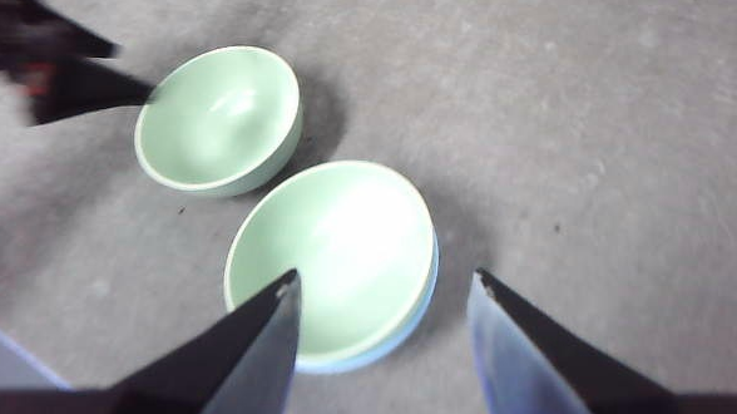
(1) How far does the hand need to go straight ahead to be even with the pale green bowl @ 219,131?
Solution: Around 363 millimeters to go.
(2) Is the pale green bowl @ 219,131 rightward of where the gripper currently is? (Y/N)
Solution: N
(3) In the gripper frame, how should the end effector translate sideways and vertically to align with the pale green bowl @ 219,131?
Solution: The gripper should go 146 millimeters to the left and 73 millimeters down.
